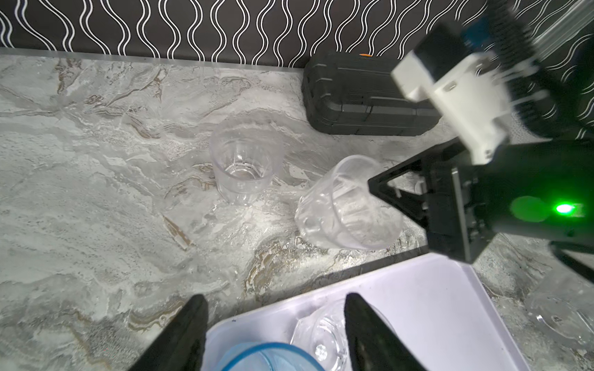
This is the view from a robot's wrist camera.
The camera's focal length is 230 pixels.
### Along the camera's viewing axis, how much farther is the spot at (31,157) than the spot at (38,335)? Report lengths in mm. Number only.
58

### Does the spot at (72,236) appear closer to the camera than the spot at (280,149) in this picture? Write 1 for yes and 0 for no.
1

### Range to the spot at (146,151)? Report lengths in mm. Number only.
308

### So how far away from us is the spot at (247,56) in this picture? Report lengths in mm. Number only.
461

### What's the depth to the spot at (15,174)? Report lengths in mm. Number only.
249

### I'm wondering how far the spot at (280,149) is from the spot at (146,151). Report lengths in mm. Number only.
195

